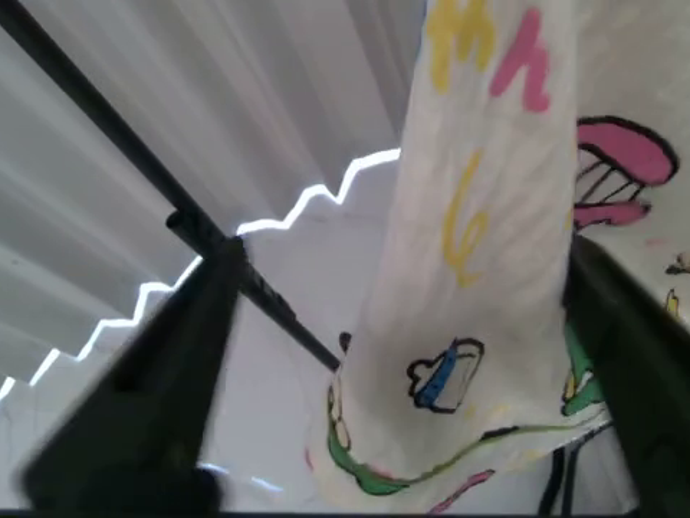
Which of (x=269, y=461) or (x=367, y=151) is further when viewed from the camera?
(x=367, y=151)

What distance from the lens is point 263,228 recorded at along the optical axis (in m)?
1.441

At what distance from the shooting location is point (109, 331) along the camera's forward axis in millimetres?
1404

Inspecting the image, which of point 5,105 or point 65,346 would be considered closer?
point 5,105

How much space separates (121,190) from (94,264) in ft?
0.825

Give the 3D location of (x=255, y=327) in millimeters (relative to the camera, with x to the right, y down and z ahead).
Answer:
(-241, 184, 1256)

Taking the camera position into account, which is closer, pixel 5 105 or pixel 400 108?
pixel 5 105

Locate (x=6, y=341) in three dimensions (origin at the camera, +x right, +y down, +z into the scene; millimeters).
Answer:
(-951, 233, 1325)

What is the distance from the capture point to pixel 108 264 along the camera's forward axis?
1335mm

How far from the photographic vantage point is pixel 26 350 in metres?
1.375

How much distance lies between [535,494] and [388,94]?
3.578 feet

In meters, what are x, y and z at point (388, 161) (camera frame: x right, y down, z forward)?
(0.134, -0.298, 1.438)

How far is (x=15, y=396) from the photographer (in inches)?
54.76

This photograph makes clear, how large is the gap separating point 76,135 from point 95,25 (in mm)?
250

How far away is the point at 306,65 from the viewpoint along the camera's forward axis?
120.0 cm

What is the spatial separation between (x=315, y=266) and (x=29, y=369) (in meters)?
0.925

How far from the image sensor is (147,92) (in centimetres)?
106.7

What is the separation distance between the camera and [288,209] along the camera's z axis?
4.740 ft

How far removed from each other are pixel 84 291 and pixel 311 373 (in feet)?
2.343

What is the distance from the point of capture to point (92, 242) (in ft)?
4.149

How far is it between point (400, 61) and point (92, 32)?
766 millimetres
